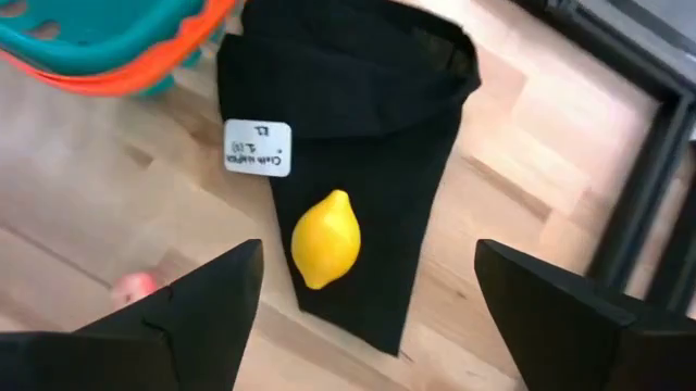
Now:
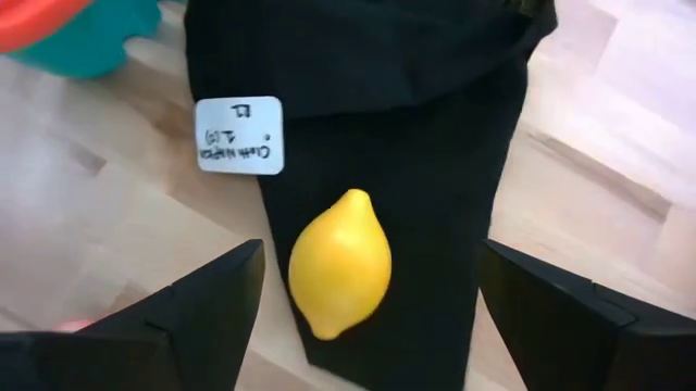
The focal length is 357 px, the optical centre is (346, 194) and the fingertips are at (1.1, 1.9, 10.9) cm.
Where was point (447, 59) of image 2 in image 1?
[406, 104]
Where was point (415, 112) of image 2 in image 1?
[382, 138]
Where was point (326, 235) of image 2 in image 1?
[318, 220]
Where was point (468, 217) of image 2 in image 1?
[414, 212]
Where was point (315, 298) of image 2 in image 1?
[309, 261]
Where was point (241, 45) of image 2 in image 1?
[263, 83]
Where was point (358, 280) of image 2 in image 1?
[338, 251]
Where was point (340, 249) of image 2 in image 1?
[327, 229]
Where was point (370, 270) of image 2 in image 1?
[347, 244]
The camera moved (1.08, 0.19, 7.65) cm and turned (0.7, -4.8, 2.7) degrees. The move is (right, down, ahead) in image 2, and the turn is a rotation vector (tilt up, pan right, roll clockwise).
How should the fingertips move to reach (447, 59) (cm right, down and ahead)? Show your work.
Same point in image 1: (406, 104)
Lens distortion: small
Corrected for the turn = (406, 104) rotated by (-0.7, 4.8, -2.7) degrees = (433, 104)
Shift in y = 104 - 59 = 45 px
Pixels from centre = 104 - 194 = -90 px
Depth = (focal length * move down - pixels from centre * move ahead) / shift = (357 * 0.19 - (-90) * 7.65) / 45 = (67.83 - (-688.5)) / 45 = 756.33 / 45 = 16.8 cm
Right of the camera = (x - centre x) * depth / focal length = (447 - 346) * 16.8 / 357 = 4.8 cm
Down from the camera = (y - centre y) * depth / focal length = (59 - 194) * 16.8 / 357 = -6.4 cm
Offset = (right, down, depth) - fingertips = (4.8, -6.4, 16.8) - (1.1, 1.9, 10.9) = (3.7, -8.3, 5.9) cm
Between the fingers? no
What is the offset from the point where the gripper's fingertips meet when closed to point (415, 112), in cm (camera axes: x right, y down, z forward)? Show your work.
Same point in image 1: (382, 138)
Lens distortion: small
Corrected for the turn = (382, 138) rotated by (-0.7, 4.8, -2.7) degrees = (410, 139)
Shift in y = 139 - 112 = 27 px
Pixels from centre = 139 - 194 = -55 px
Depth = (focal length * move down - pixels from centre * move ahead) / shift = (357 * 0.19 - (-55) * 7.65) / 27 = (67.83 - (-420.75)) / 27 = 488.58 / 27 = 18.1 cm
Right of the camera = (x - centre x) * depth / focal length = (415 - 346) * 18.1 / 357 = 3.5 cm
Down from the camera = (y - centre y) * depth / focal length = (112 - 194) * 18.1 / 357 = -4.2 cm
Offset = (right, down, depth) - fingertips = (3.5, -4.2, 18.1) - (1.1, 1.9, 10.9) = (2.4, -6.1, 7.2) cm
Between the fingers? no
